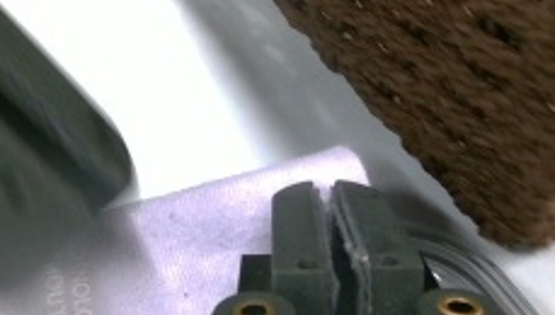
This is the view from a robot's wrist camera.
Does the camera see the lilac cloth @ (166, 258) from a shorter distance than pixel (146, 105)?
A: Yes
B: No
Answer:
A
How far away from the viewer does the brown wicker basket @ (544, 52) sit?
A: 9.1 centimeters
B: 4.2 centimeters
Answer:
A
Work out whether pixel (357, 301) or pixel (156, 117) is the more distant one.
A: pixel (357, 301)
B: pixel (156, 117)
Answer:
B
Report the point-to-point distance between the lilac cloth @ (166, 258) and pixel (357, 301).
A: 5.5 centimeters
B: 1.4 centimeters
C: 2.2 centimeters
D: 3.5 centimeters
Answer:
D
